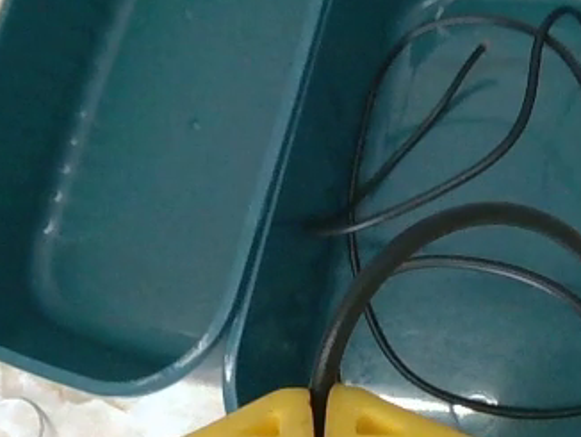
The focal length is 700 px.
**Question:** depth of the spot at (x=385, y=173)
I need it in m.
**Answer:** 0.308

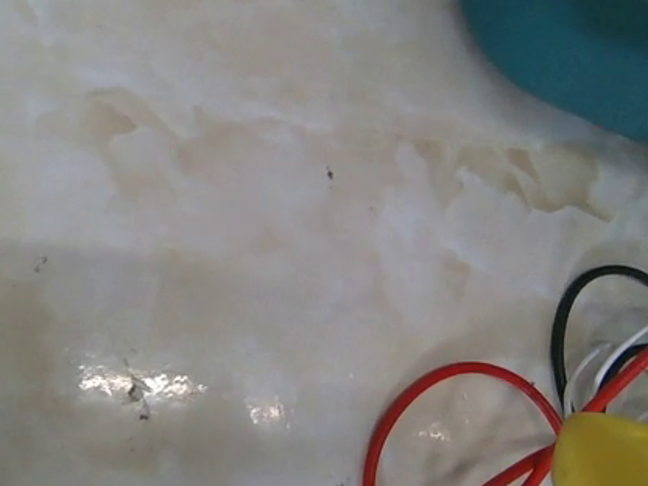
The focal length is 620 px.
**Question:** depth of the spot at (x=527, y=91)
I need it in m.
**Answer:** 0.208

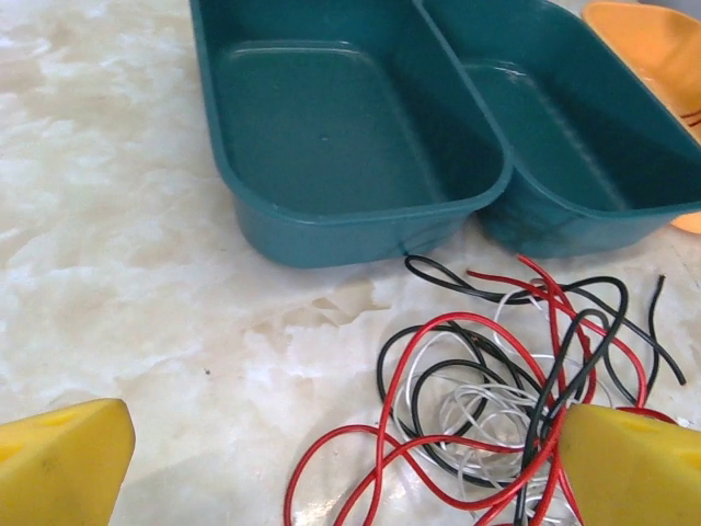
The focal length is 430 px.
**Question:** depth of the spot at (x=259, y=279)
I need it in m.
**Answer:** 0.247

